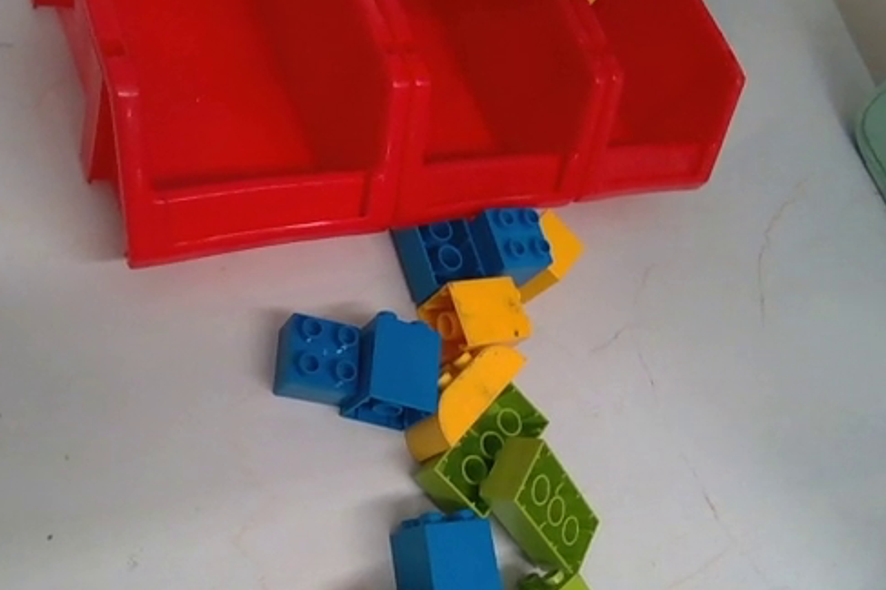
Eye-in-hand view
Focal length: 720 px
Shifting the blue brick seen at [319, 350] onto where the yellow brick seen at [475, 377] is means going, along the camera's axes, 6.8 centimetres right, 1.1 centimetres down and 1.7 centimetres forward.
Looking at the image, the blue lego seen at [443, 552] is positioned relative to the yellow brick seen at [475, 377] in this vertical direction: down.
